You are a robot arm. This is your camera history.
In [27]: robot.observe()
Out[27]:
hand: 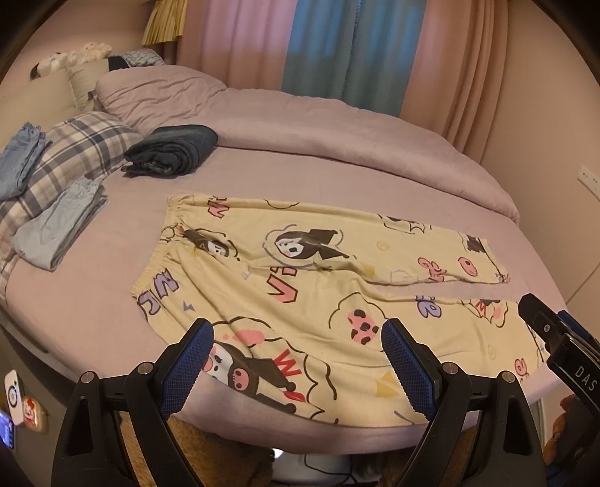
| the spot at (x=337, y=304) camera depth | 284 millimeters |
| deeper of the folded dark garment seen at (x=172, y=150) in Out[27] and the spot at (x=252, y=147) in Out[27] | the spot at (x=252, y=147) in Out[27] |
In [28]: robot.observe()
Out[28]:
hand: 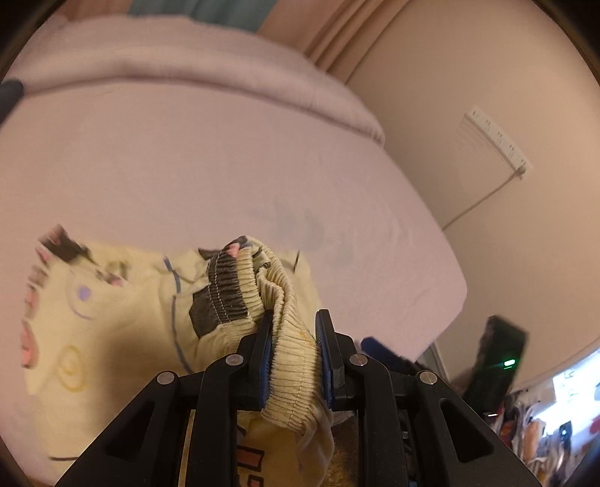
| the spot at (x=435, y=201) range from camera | 1008 millimeters |
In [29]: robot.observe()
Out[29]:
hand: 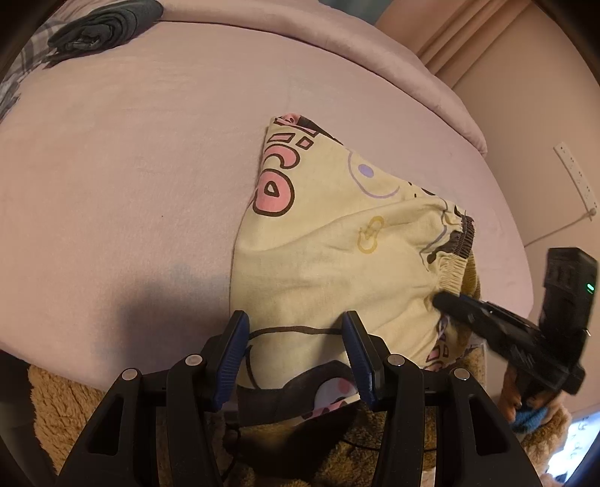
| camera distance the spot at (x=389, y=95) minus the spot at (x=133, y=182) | 285 millimeters |
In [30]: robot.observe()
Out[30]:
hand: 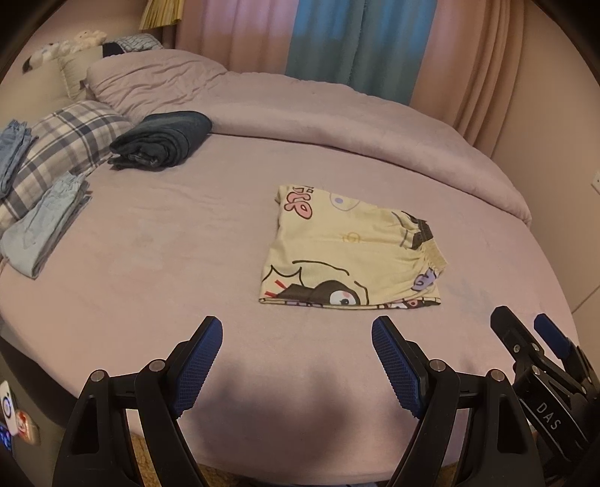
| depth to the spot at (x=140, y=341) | 199 millimeters |
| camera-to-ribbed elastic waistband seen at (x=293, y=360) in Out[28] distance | 83 millimeters |
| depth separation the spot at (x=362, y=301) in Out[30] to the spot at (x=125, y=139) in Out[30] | 111 millimeters |
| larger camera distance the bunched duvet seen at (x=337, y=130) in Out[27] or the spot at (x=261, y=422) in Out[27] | the bunched duvet seen at (x=337, y=130) in Out[27] |
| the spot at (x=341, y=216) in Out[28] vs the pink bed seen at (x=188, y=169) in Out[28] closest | the pink bed seen at (x=188, y=169) in Out[28] |
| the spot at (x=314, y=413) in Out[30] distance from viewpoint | 181 millimeters |
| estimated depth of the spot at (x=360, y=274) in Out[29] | 138 millimeters |
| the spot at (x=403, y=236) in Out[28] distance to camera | 443 millimeters |
